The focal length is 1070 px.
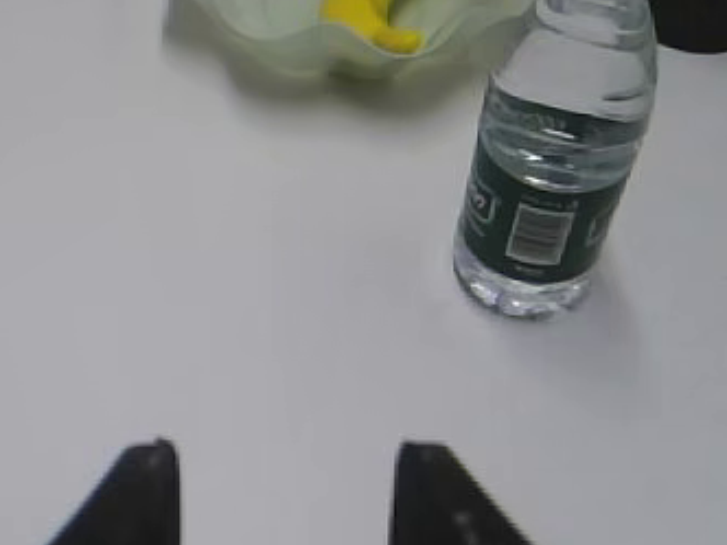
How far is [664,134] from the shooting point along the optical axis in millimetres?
544

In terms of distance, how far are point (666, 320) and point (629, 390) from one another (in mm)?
42

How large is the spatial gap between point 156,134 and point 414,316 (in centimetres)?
16.3

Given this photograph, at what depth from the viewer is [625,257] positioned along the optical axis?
48.9cm

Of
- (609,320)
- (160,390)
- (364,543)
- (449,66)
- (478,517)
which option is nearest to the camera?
(478,517)

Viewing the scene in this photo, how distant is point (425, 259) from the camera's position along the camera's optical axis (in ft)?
1.57

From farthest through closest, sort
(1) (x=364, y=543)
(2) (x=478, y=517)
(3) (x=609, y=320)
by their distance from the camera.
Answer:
(3) (x=609, y=320)
(1) (x=364, y=543)
(2) (x=478, y=517)

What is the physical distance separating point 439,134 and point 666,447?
0.19 m

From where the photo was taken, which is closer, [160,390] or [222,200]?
[160,390]

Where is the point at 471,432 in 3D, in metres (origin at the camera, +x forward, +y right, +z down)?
(0.423, 0.041, 0.061)

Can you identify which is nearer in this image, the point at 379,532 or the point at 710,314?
the point at 379,532

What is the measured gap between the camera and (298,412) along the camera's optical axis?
0.42 metres

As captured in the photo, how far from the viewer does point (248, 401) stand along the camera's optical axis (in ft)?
1.39

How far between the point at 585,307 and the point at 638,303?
0.073 feet

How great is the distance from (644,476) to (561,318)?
0.08 m

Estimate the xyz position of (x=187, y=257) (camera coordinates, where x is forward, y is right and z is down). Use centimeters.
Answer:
(47.0, -7.8, -0.7)

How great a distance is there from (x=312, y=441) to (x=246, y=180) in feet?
0.48

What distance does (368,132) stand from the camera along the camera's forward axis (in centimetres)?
53.1

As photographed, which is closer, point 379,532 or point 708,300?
point 379,532

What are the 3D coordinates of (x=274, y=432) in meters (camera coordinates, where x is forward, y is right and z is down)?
(0.415, -0.034, 0.061)

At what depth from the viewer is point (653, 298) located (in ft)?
1.55

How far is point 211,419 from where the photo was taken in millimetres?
416

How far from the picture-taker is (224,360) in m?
0.43
